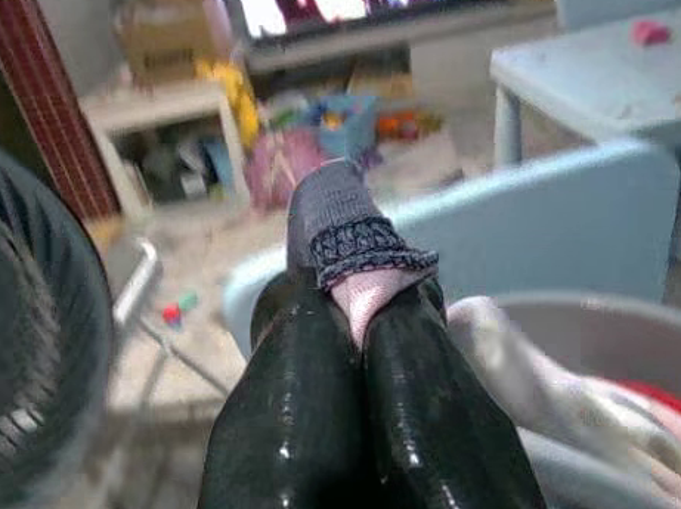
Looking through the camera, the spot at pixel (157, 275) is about 862 mm away.
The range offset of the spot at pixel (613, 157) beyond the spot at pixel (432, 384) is 413 mm.
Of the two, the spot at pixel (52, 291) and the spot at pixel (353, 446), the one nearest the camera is the spot at pixel (353, 446).
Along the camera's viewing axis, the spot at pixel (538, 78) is 1048 mm out.
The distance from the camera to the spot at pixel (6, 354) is 328 mm.
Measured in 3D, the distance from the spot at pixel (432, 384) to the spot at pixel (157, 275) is 844 mm.
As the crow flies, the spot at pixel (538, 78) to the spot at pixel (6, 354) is 963 mm.
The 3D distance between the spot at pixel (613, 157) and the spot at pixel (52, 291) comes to 416 mm.
